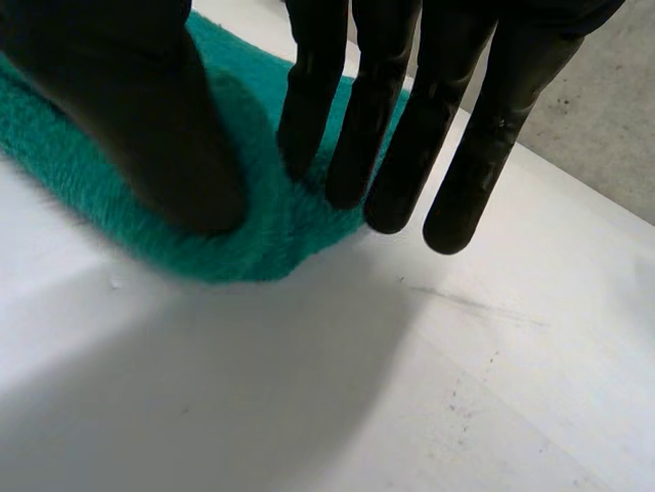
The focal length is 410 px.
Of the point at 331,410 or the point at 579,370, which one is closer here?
the point at 331,410

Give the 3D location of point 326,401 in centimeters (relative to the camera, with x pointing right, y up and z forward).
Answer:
(0.1, -4.7, 11.9)

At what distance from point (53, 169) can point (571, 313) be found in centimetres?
25.7

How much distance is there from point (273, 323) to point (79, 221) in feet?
0.236

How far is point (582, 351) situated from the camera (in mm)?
201

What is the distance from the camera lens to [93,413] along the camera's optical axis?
92 millimetres

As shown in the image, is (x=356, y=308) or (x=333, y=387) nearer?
(x=333, y=387)

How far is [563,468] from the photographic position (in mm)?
136

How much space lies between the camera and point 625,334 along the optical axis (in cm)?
23.6

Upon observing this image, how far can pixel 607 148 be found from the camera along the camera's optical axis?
55.0cm

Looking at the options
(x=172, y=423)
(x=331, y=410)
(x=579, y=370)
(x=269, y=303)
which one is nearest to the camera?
(x=172, y=423)

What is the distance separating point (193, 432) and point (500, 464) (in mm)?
96

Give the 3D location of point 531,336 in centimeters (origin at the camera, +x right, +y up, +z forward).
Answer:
(9.9, -4.5, 19.1)

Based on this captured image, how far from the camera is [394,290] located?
0.175 m

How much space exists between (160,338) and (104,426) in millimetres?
27

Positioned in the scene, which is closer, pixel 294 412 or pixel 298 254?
pixel 294 412

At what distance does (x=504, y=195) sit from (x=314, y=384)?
0.936 ft

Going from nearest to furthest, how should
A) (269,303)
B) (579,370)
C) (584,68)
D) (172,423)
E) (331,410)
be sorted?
(172,423), (331,410), (269,303), (579,370), (584,68)

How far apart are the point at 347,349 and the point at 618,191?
594mm

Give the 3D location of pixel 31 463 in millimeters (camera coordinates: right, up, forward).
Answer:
(-59, -45, 81)

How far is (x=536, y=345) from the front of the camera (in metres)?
0.187

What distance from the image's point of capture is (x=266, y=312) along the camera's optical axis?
0.136 meters

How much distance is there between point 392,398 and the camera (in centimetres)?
13.0
